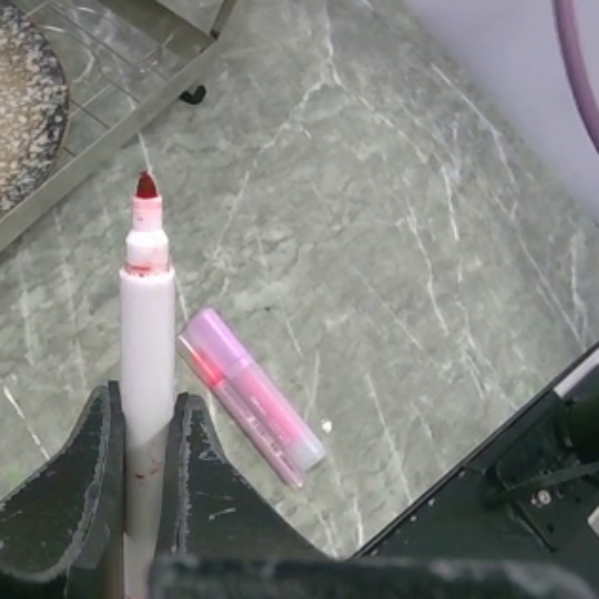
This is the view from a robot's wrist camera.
How far does the pink pen at (212, 348) extend at its longest?
A: 6.6 centimeters
B: 3.8 centimeters
C: 11.6 centimeters
C: 11.6 centimeters

The pink pen at (212, 348) width?
A: 0.8 centimeters
B: 1.6 centimeters
C: 3.2 centimeters
C: 3.2 centimeters

Out of the white pen at (147, 276) and the pink pen at (212, 348), which one is the farther away?
A: the white pen
B: the pink pen
B: the pink pen

